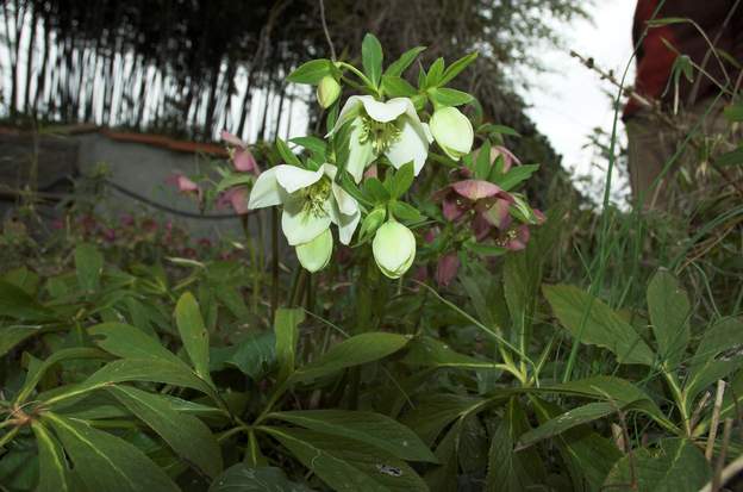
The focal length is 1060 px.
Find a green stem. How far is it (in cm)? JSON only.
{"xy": [274, 261], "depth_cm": 78.6}
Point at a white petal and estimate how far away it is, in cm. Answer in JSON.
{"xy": [358, 153], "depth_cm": 60.7}
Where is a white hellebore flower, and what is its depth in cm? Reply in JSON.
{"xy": [306, 201], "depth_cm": 61.8}
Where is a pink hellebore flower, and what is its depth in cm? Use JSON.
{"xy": [476, 204], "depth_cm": 66.7}
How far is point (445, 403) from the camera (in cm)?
64.5
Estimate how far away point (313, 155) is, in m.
0.623
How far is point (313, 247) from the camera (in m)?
0.613
